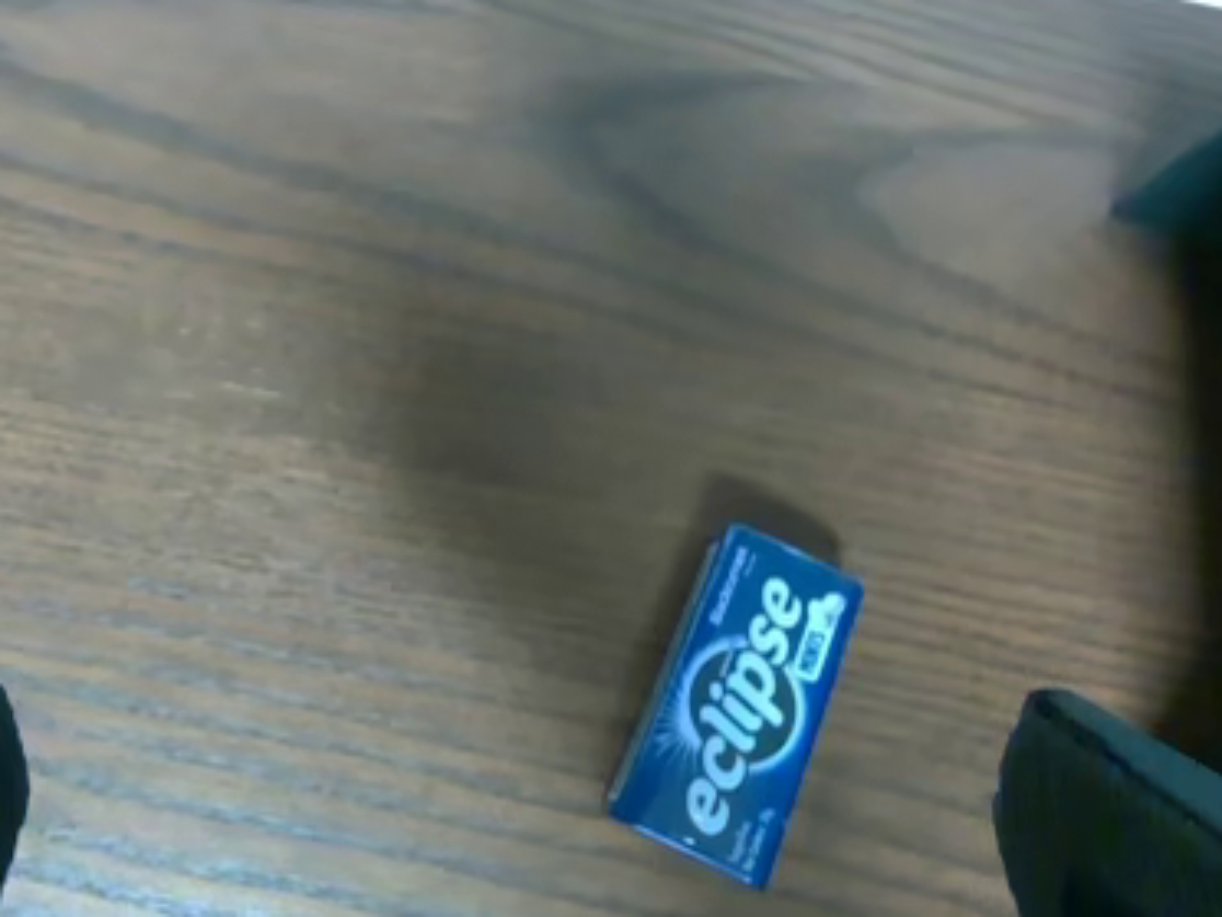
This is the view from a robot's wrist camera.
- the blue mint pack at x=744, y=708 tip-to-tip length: 7.7 centimetres
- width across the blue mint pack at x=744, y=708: 3.9 centimetres
